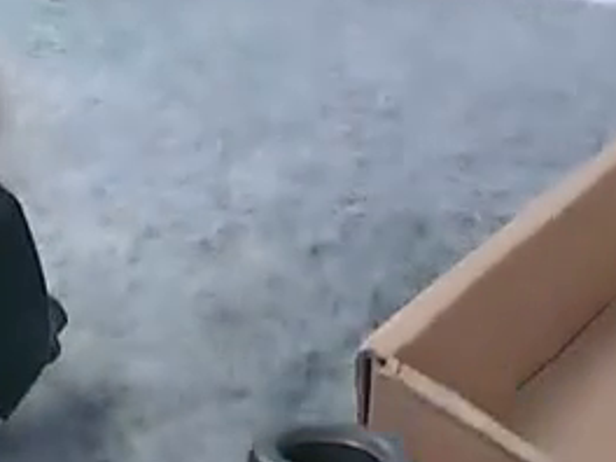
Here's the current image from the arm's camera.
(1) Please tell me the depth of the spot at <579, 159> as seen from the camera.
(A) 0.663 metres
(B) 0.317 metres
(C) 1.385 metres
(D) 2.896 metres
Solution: B
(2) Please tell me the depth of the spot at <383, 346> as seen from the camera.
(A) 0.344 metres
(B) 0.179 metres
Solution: B
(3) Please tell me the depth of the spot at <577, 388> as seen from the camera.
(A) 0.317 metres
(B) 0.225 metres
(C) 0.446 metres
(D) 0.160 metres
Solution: B
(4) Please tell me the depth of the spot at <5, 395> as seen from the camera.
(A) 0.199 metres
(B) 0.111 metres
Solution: A
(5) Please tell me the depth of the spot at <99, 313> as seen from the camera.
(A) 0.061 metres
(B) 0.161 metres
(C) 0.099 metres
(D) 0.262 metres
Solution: D
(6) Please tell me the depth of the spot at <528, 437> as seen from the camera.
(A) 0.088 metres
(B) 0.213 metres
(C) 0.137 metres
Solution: B
